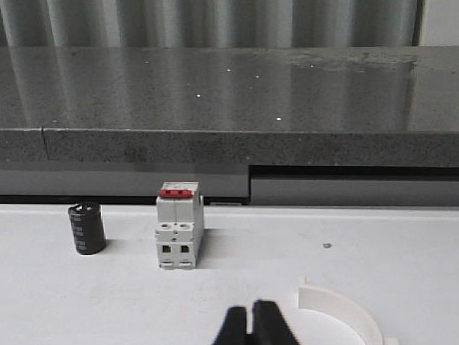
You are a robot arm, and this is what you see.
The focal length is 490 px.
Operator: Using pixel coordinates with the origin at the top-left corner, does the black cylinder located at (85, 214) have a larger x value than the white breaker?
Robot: No.
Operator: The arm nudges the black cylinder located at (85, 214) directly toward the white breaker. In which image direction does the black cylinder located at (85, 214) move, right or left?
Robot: Right.
